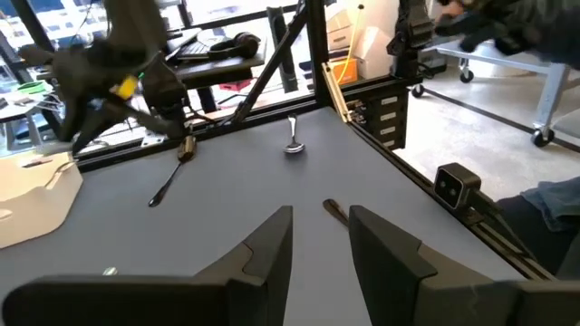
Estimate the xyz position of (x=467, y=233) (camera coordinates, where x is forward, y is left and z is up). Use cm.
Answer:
(34.9, -20.9, -8.1)

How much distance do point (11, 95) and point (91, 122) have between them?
2.171 metres

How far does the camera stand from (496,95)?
8.228 feet

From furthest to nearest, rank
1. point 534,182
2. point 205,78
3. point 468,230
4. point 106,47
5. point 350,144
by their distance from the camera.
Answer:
point 534,182 → point 205,78 → point 350,144 → point 468,230 → point 106,47

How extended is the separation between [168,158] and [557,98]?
88.62 inches

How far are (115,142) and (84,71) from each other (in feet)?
1.400

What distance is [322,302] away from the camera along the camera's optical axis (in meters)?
0.304

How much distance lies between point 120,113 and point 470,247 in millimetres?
448

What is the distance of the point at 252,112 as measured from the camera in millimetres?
737

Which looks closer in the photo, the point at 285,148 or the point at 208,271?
the point at 208,271

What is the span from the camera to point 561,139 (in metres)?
1.835

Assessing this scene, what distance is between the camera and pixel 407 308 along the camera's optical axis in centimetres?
6.3

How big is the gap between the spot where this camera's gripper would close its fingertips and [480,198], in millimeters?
311

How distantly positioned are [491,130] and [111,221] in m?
2.342

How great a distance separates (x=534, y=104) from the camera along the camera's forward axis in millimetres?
2268

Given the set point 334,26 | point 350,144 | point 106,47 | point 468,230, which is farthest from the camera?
point 334,26

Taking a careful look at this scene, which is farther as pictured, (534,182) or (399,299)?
(534,182)

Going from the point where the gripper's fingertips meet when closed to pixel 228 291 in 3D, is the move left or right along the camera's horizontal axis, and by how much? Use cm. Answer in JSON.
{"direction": "left", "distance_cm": 1.8}

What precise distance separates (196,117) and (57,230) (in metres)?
0.352

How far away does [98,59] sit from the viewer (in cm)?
32.4

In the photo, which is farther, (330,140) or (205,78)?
(205,78)

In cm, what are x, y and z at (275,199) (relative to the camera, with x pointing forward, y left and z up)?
(45.5, 2.6, -5.2)

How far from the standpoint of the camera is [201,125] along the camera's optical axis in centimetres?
70.0

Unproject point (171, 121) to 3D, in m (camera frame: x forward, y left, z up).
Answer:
(0.654, 0.271, 0.099)

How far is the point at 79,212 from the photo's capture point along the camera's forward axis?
506 millimetres

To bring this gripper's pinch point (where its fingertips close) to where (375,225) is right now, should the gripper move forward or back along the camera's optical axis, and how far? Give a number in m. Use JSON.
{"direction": "back", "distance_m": 0.024}

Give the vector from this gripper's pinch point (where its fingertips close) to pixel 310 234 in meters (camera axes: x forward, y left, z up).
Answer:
(0.275, -0.013, -0.071)
